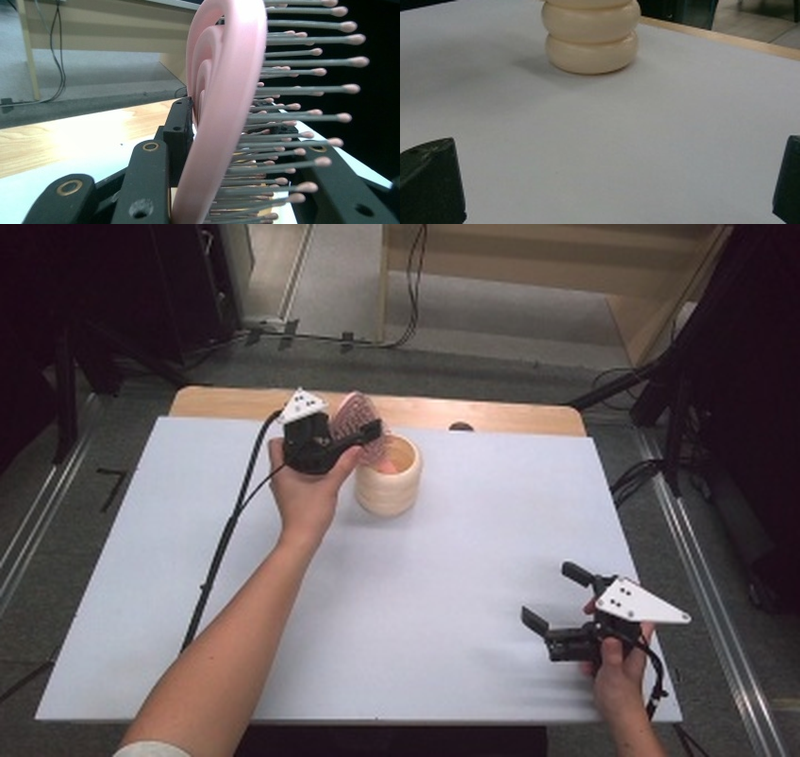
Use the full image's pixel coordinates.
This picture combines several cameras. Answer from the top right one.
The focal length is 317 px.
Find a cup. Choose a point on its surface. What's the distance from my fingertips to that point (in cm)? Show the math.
Where the fingertips would meet: at (620, 172), depth ≈ 11.2 cm
Cup: at (589, 23), depth ≈ 29.6 cm
Forward = object depth - fingertip depth = 29.6 - 11.2 = 18.4 cm
Right of the fingertips ≈ -1.4 cm
Down from the fingertips ≈ -12.8 cm
Total distance = √(forward² + right² + down²) = √(18.4² + (-1.4)² + (-12.8)²) = 22.5 cm
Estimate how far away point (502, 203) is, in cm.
19.1
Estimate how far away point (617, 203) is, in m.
0.19
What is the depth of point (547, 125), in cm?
25.8
